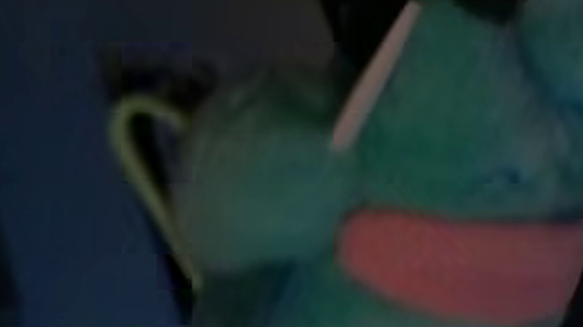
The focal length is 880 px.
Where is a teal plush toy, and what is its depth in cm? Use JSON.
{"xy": [385, 226], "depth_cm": 10.2}
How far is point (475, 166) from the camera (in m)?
0.10
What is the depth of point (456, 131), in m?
0.10
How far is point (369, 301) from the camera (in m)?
0.10
